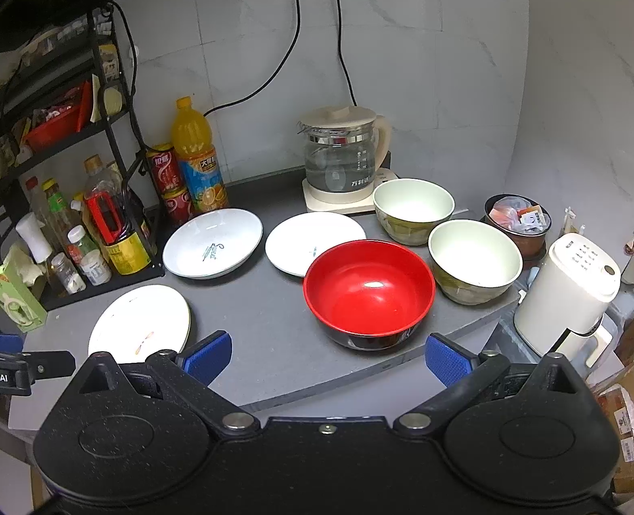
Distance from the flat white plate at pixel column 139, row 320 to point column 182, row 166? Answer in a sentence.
It's about 30.6 centimetres.
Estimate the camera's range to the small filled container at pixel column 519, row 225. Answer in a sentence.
It's about 71.6 centimetres away.
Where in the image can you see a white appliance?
column 569, row 298
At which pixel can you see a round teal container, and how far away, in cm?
I can't find the round teal container in this picture.
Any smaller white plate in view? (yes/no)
yes
